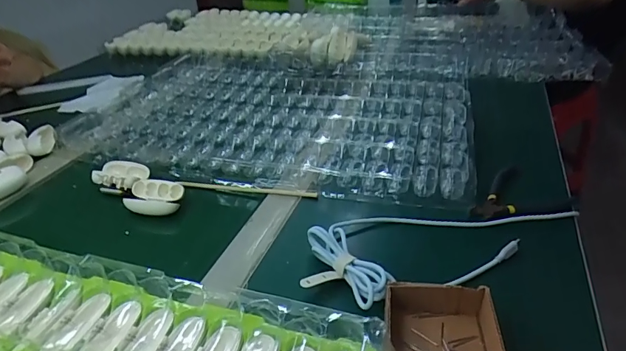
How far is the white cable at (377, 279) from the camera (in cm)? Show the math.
Edge pixels: (311, 226), (561, 218)
True size ≈ 24.8 cm
Size in the image = √((561 − 311)² + (226 − 218)²) = 250 px
Focal length ≈ 420 px
Depth = focal length × true size / size in the image = 420 × 24.8 / 250 = 41.7 cm
